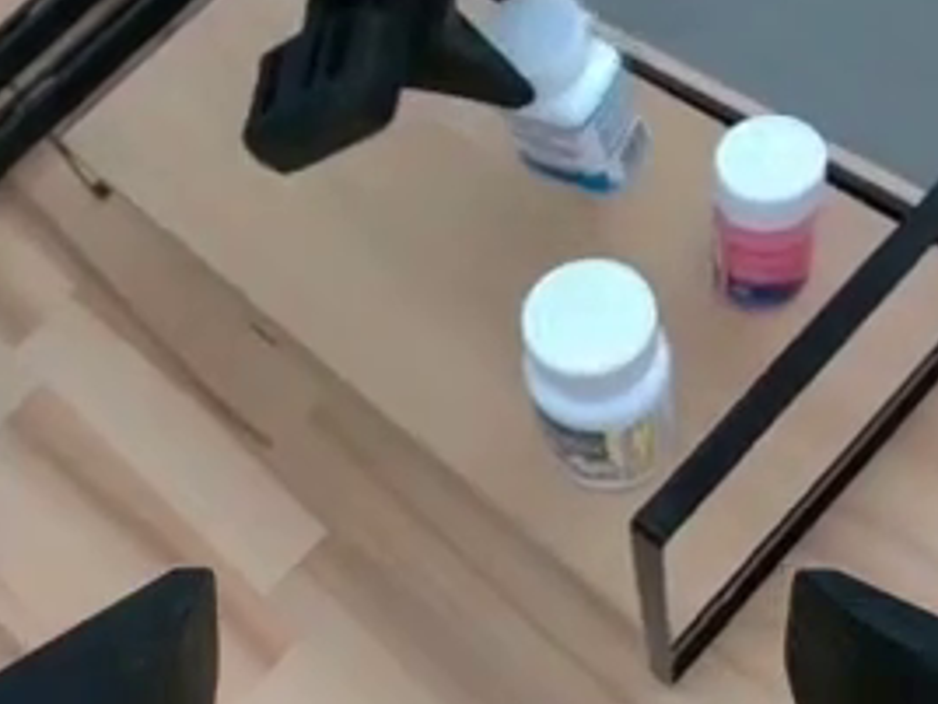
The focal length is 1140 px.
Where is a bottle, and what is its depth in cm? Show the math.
Position in the image: (600, 355)
Endpoints: (526, 374), (670, 374)
Apparent span = 670 − 526 = 144 px
Physical span ≈ 4.8 cm
Distance = focal length × physical span ÷ apparent span = 1140 × 4.8 ÷ 144 = 38.0 cm
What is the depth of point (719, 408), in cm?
44.5
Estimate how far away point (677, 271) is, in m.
0.476
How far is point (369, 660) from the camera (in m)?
0.483
